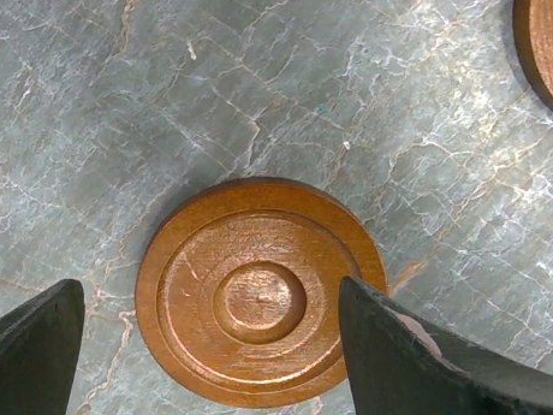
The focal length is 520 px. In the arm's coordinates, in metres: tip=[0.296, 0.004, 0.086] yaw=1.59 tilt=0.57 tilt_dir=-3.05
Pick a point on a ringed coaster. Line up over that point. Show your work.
Ringed coaster: at (254, 250)
Where the gripper would land: (217, 221)
Offset right in the picture ≈ 0.015 m
Offset up in the picture ≈ -0.013 m
Picture right, in the arm's axes = (cos(yaw), sin(yaw)) = (cos(1.59), sin(1.59)) = (-0.019, 1.000)
Picture up, in the arm's axes = (-sin(yaw), cos(yaw)) = (-1.000, -0.019)
Move = offset right × picture right + offset up × picture up = 0.015 × (-0.019, 1.000) + (-0.013) × (-1.000, -0.019) = (0.013, 0.015) m
New position = tip + move = (0.296, 0.004) + (0.013, 0.015) = (0.309, 0.019) m
Distance to move = √(0.013² + 0.015²) = 0.01985 m
Already lined up (within 0.02 m)? 0.01985 < 0.02, so yes
